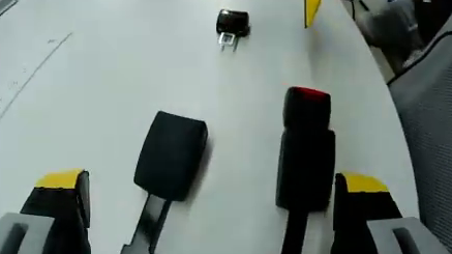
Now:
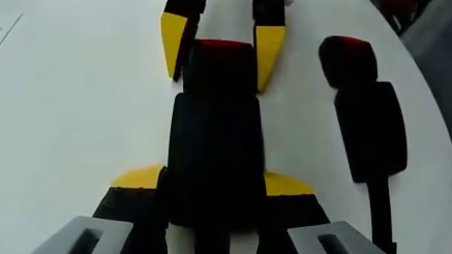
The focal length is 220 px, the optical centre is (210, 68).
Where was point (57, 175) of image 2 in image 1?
[82, 144]
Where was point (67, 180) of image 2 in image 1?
[88, 148]
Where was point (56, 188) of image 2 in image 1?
[79, 151]
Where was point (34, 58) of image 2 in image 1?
[81, 66]
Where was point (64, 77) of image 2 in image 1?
[102, 83]
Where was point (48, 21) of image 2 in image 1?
[95, 39]
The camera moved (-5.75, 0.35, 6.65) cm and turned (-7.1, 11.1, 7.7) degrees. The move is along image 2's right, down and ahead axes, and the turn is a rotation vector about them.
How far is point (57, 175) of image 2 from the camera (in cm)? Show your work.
Match in image 1: (82, 144)
Lens distortion: too large to triangulate
Depth ≈ 11.5 cm
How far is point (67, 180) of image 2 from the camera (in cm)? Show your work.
Match in image 1: (88, 148)
Lens distortion: too large to triangulate
Depth ≈ 11.4 cm
